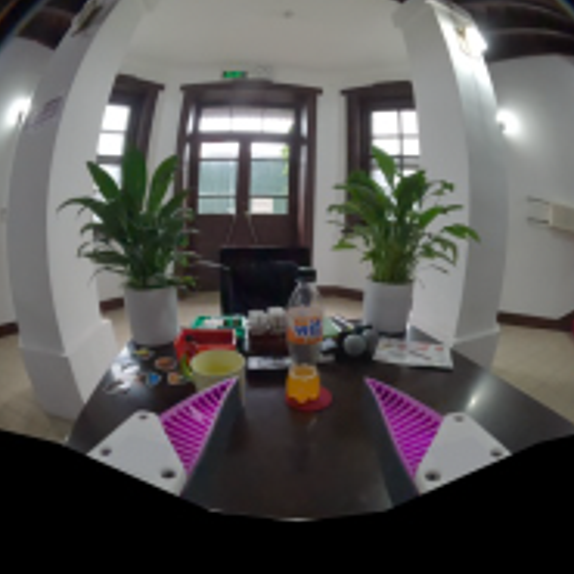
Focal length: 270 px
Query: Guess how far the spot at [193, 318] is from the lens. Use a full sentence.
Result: The spot at [193, 318] is at a depth of 295.3cm.
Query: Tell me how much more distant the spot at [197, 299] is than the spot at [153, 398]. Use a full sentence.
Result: Subtracting the depth of the spot at [153, 398] from that of the spot at [197, 299] gives 324.6cm.
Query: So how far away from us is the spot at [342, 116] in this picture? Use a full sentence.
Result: Relative to the camera, the spot at [342, 116] sits at a depth of 322.3cm.
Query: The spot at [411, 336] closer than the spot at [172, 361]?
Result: no
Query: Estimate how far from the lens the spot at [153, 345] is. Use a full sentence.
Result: The z-distance from the camera to the spot at [153, 345] is 65.5cm.
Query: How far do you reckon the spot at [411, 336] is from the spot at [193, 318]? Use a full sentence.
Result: Between the spot at [411, 336] and the spot at [193, 318], the distance is 264.3cm.
